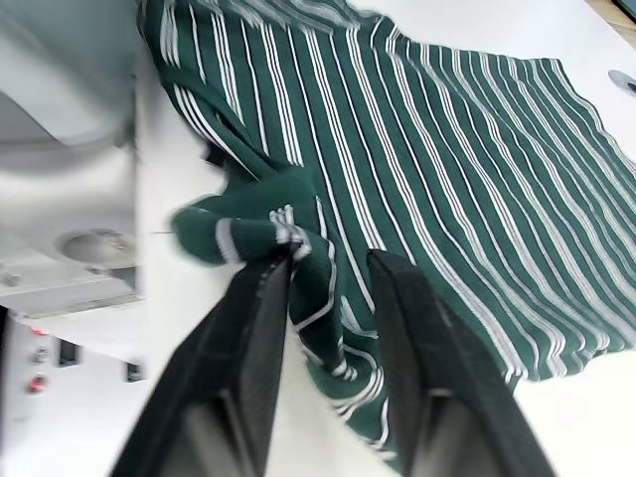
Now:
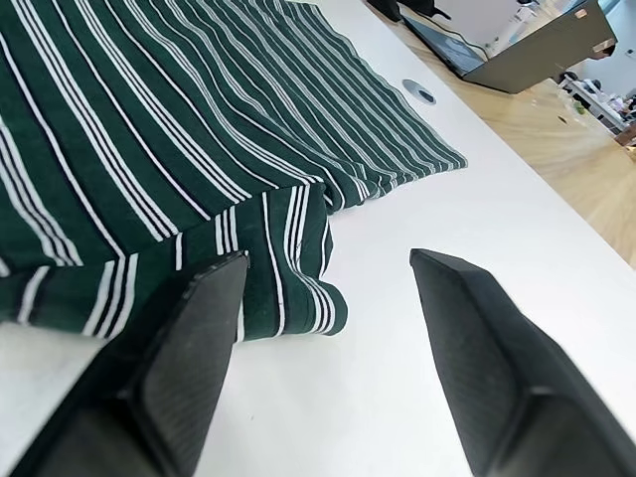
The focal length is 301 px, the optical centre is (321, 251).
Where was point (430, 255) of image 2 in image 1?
on the gripper
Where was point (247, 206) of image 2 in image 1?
moved
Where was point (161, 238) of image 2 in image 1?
moved
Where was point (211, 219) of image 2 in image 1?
moved
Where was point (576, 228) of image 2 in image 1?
out of view
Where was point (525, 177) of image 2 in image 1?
out of view
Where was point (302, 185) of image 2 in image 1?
moved
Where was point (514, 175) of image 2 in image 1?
out of view
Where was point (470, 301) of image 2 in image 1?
on the gripper
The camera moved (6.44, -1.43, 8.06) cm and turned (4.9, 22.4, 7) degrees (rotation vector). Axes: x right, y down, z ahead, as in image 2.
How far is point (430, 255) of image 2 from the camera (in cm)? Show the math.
In image 1: it moves with the camera, so can't triangulate
Depth ≈ 9.1 cm
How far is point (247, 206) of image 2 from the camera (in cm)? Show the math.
In image 1: it moved, so can't triangulate
Depth ≈ 16.1 cm
